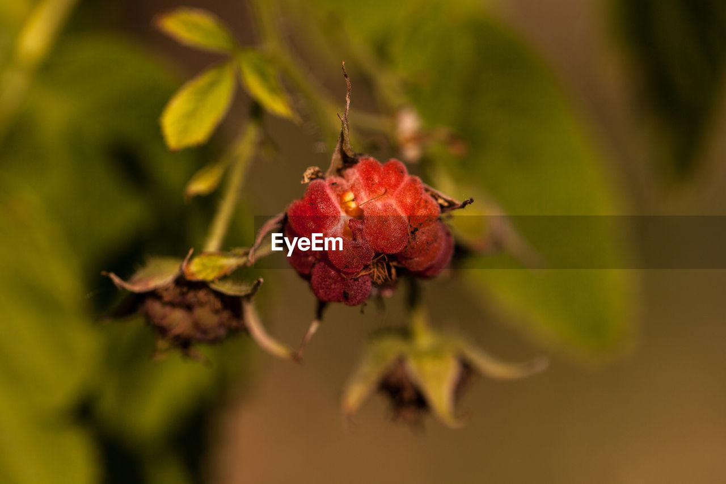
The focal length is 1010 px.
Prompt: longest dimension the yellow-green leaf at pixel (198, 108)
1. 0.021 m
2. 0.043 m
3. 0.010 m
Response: 3

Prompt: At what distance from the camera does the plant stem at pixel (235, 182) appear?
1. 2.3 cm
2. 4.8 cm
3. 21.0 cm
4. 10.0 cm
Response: 4

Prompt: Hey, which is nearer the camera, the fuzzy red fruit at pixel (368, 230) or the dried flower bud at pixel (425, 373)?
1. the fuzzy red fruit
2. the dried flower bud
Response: 1

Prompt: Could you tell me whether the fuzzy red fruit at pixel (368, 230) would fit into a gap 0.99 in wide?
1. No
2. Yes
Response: 2

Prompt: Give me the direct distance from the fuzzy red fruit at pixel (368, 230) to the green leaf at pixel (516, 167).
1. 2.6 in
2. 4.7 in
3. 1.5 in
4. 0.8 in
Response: 1

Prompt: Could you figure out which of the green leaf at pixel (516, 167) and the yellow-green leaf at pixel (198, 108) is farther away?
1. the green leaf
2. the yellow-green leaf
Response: 1

